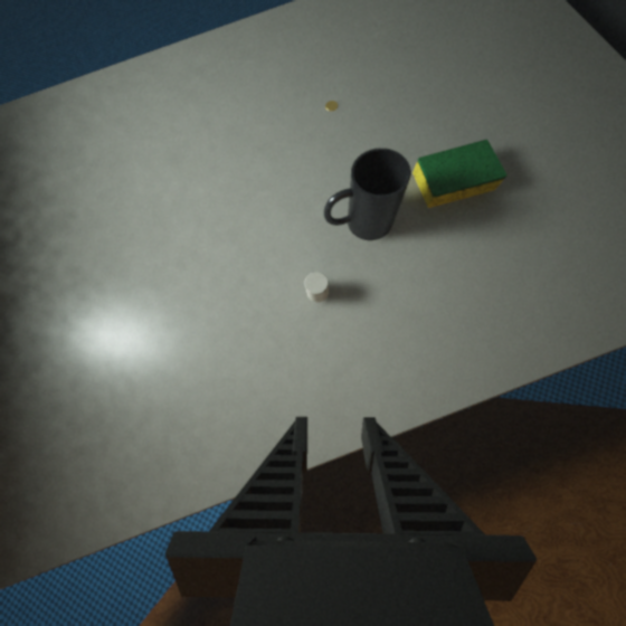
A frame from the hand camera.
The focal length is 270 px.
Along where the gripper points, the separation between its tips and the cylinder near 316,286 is 22.8 centimetres.
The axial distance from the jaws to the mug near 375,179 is 30.7 centimetres.
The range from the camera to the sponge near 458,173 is 37.0 centimetres.
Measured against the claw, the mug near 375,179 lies right.
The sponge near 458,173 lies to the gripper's right.
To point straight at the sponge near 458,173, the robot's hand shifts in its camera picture up.
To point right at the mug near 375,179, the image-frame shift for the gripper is up.
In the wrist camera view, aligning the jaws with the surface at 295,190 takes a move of 4.0 centimetres to the left and 10.6 centimetres up.
